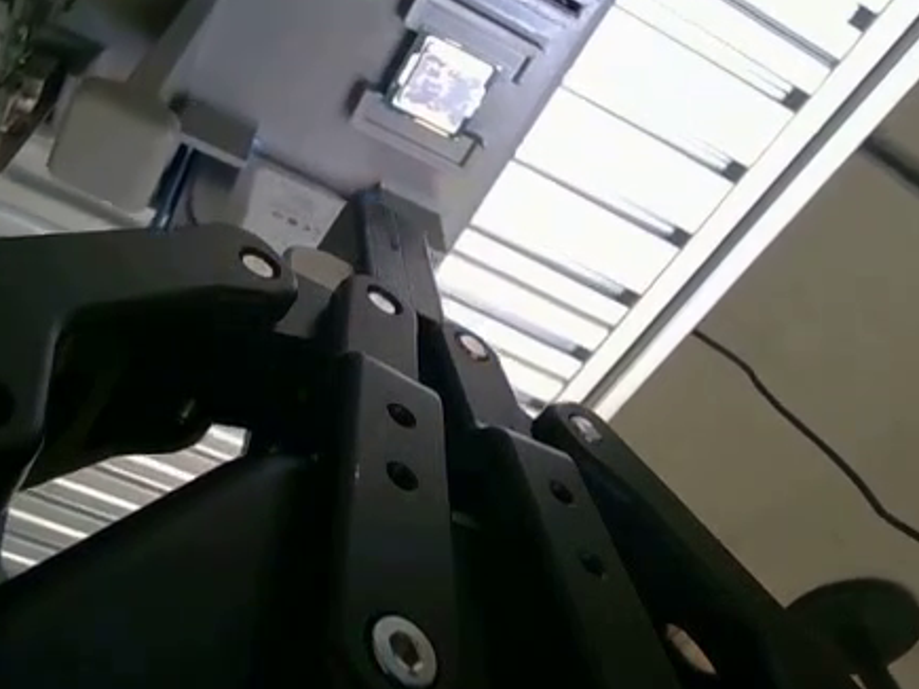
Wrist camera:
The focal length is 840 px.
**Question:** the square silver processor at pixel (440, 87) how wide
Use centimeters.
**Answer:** 3.5

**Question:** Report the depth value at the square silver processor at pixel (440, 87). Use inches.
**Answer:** 13.4

